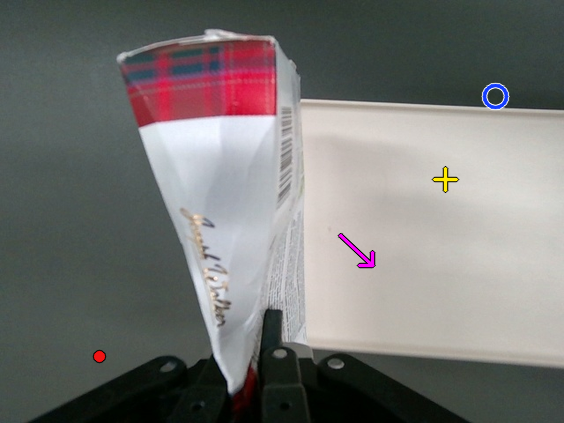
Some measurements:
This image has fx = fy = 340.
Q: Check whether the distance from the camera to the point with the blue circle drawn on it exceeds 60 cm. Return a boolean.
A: False
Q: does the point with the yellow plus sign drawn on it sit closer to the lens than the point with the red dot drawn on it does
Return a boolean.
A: True
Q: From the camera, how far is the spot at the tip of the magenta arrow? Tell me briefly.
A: Depth: 37.1 cm.
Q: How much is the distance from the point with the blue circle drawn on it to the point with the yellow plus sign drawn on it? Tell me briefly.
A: ~8.9 cm
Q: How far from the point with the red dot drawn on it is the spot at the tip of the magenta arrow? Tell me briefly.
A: roughly 34.9 cm
